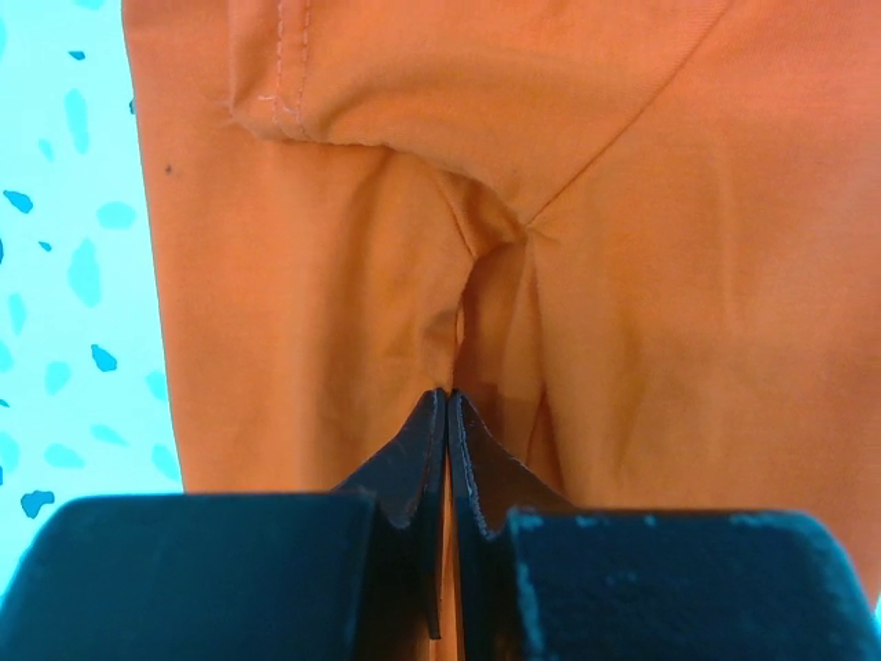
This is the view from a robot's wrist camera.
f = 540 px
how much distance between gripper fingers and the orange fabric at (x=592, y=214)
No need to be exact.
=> Close to 6 centimetres.
